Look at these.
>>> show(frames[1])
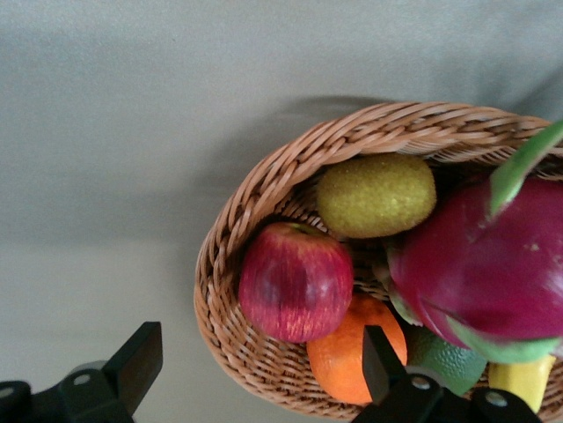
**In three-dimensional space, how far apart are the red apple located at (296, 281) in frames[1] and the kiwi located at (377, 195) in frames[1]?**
6.3 centimetres

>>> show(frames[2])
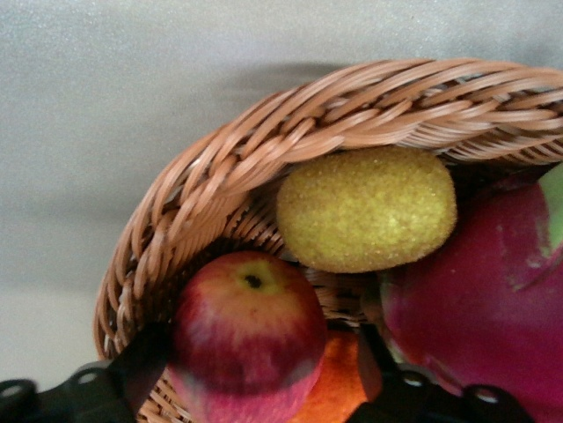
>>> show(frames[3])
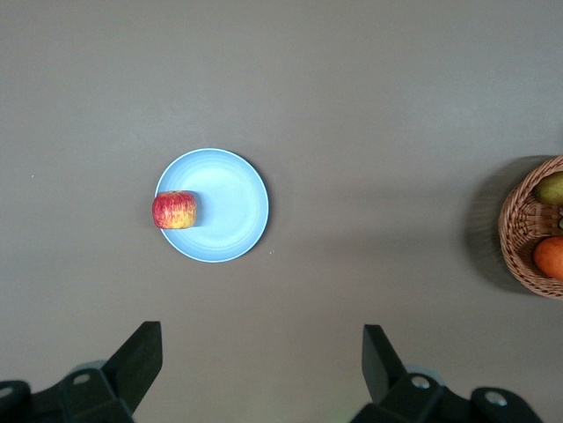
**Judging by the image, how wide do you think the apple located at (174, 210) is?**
7.0 centimetres

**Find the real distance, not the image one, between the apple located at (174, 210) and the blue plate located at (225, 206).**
9.6 centimetres

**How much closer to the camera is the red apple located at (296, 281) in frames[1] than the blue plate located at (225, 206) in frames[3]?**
42.7 centimetres

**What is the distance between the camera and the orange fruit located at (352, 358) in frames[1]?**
22.1 centimetres

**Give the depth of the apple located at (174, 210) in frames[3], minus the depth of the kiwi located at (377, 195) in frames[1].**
37.0 centimetres

